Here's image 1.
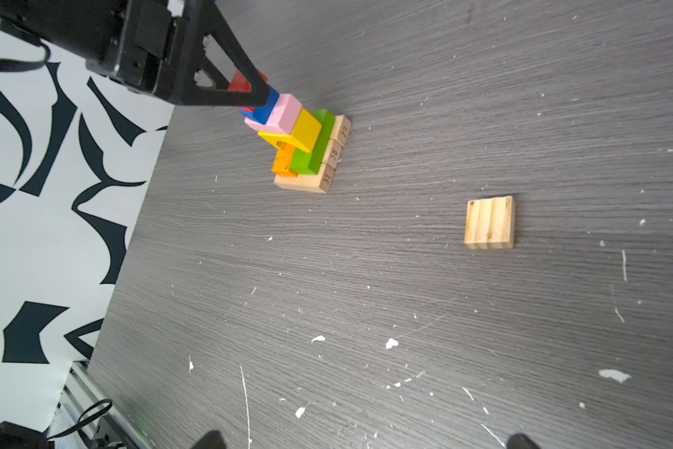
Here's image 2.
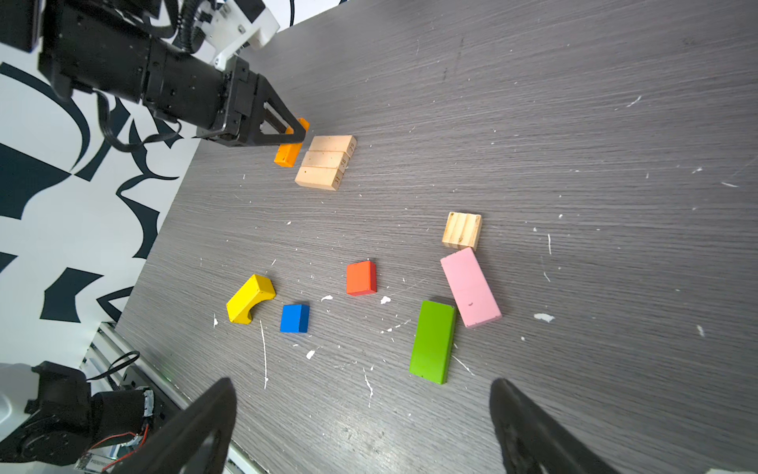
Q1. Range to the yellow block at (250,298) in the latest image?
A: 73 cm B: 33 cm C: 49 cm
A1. B

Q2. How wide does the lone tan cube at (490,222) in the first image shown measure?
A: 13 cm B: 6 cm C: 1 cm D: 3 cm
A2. D

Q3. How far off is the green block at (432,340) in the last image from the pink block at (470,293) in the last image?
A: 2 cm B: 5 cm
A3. B

